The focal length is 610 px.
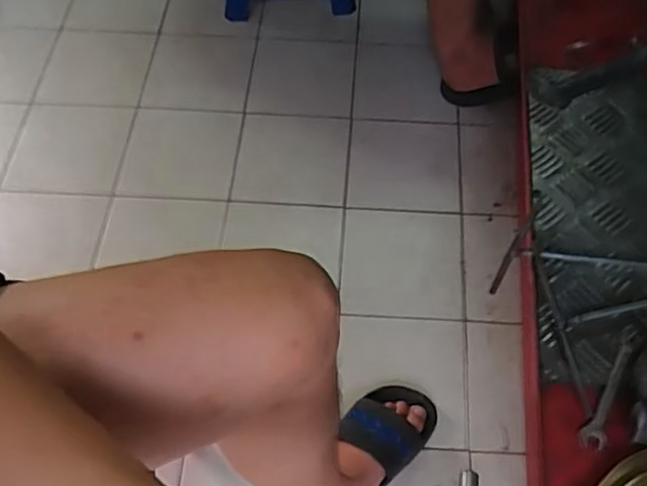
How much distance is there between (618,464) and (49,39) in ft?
4.276

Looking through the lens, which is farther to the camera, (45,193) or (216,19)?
(216,19)

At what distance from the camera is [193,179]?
111.1 centimetres

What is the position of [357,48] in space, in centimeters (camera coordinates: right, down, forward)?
(7.2, -39.8, 127.8)

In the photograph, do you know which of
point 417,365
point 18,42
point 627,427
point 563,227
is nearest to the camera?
point 627,427

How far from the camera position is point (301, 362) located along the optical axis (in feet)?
1.244

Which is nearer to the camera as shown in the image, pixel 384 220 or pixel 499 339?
pixel 499 339

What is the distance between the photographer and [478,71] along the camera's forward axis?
44.04 inches

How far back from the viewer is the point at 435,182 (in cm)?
109.9

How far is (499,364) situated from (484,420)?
3.64 inches

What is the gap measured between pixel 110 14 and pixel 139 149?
0.368 meters

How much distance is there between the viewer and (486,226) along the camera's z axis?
103.2 cm

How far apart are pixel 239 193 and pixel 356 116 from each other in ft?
0.894

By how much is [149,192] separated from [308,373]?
77.4cm

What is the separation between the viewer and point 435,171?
1.116 meters

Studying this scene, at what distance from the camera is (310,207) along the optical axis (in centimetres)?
106.8

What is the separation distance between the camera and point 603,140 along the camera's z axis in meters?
0.706

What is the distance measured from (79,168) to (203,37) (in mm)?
376

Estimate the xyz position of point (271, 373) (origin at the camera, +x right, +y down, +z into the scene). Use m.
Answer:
(-0.032, 0.080, 0.373)

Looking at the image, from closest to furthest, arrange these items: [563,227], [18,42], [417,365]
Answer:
[563,227], [417,365], [18,42]

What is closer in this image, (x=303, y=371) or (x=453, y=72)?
(x=303, y=371)

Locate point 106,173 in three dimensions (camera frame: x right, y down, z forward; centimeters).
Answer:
(-38.3, -12.2, 111.7)

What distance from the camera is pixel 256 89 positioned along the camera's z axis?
3.974 feet
